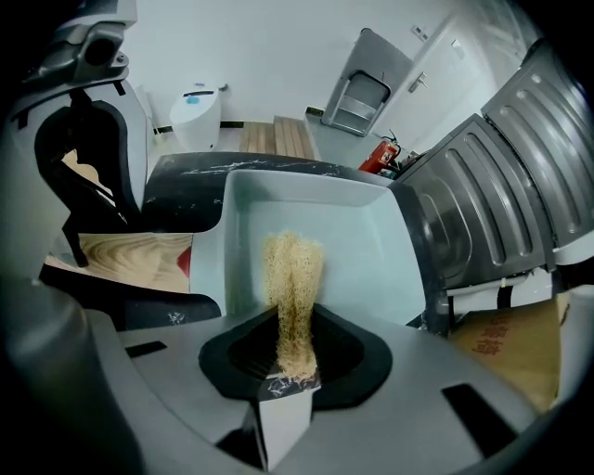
what is distance of the pan at column 362, row 250 to the camera
Round it.
16 centimetres.
Between the spot at column 267, row 165 and the spot at column 362, row 277, what's closest to the camera?
The spot at column 362, row 277.
So how far away from us is the spot at column 287, row 260 in this picture? Round it.
11 centimetres.
